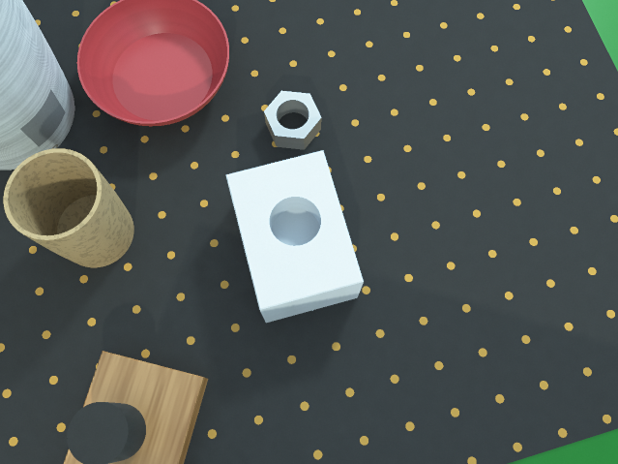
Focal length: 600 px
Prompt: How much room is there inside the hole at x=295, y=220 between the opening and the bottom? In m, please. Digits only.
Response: 0.017

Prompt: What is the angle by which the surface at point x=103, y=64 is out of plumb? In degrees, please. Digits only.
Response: 35

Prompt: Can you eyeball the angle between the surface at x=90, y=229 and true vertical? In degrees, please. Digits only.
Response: 0

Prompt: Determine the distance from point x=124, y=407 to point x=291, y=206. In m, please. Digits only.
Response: 0.113

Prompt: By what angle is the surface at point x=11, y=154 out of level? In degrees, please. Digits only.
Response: 84

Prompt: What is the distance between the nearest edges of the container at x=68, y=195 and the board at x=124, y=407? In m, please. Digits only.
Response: 0.042

